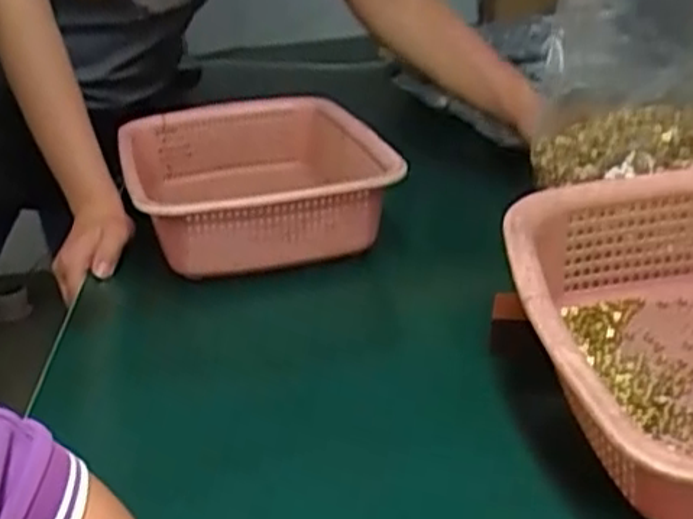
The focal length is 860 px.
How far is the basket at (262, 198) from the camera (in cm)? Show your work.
Edges: (131, 202), (407, 165)
Real span ≈ 26.5 cm
Span in pixels = sqrt((407 - 131)^2 + (202 - 165)^2) = 278 px
Depth = focal length * real span / span in pixels = 860 * 26.5 / 278 = 82.0 cm
